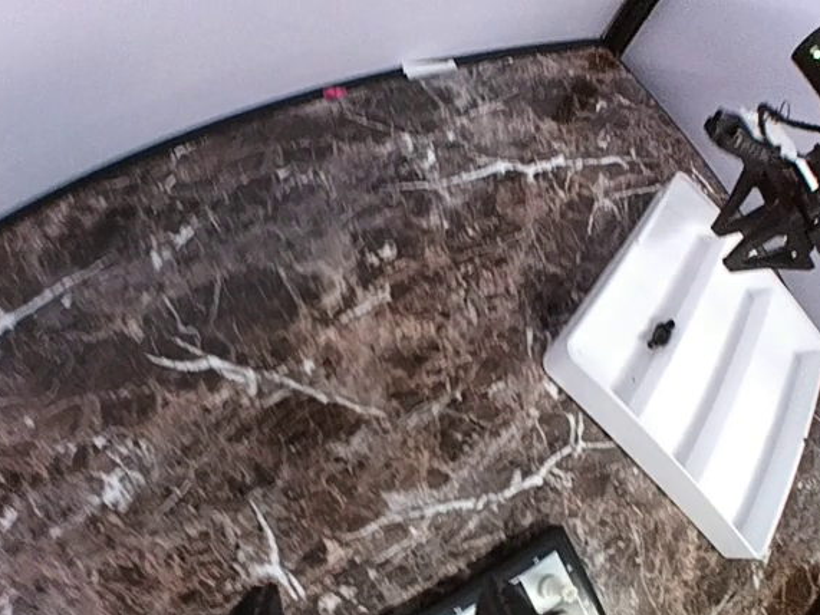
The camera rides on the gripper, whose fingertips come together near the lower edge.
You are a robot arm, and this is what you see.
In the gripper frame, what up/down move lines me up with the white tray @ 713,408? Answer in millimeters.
117 mm down.
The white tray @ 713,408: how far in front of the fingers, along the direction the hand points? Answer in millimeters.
About 257 mm.
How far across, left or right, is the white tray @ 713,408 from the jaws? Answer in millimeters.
310 mm right.
